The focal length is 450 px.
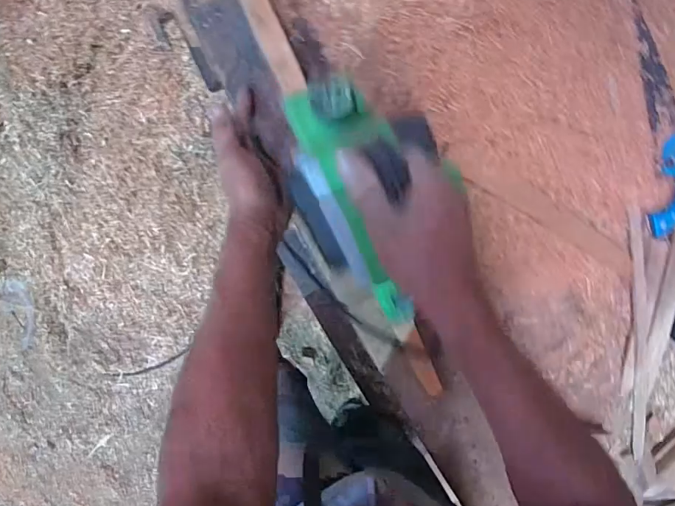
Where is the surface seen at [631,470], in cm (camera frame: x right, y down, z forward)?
(52.5, 38.9, 62.1)

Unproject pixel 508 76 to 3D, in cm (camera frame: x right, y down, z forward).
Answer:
(21.5, -24.0, 53.6)

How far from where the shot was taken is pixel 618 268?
58.8cm

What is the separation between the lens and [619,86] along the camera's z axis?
0.56 meters

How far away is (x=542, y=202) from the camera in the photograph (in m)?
0.56

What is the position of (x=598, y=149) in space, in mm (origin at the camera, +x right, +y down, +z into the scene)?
(362, -158, 555)

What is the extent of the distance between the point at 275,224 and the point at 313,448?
37.2 cm

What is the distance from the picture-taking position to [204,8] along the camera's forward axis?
504mm

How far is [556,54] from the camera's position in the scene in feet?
1.82

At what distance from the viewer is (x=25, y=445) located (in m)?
1.08

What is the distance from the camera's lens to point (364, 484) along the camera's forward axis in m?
0.56

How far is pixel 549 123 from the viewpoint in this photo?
21.56 inches

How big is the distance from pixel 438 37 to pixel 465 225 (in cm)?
33.0

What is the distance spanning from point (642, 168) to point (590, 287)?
20.8 centimetres

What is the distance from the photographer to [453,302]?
1.024 feet
